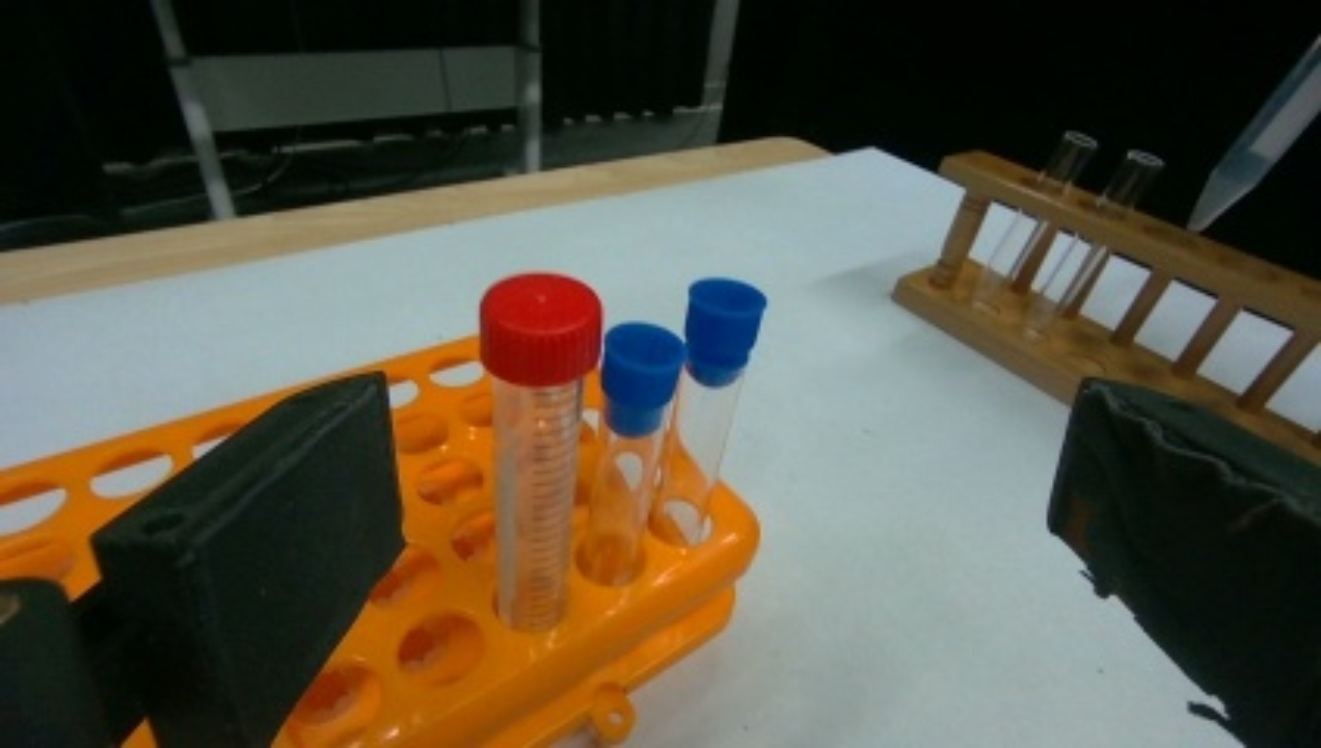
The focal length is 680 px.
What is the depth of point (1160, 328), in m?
0.40
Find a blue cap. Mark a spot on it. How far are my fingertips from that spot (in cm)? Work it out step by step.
Where the fingertips would meet: at (718, 420), depth: about 11.4 cm
Blue cap: at (643, 350), depth: about 13.1 cm
Ahead = object depth - fingertip depth = 13.1 - 11.4 = 1.7 cm
Right of the fingertips: about -1.3 cm
Down from the fingertips: about -1.2 cm
Total distance = sqrt(ahead^2 + right^2 + down^2) = sqrt(1.7^2 + (-1.3)^2 + (-1.2)^2) = 2.5 cm
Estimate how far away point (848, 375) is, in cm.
33.0
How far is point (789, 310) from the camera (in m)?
0.37
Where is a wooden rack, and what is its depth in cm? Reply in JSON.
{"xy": [1250, 288], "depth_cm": 26.4}
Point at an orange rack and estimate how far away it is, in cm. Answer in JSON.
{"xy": [434, 677], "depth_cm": 14.5}
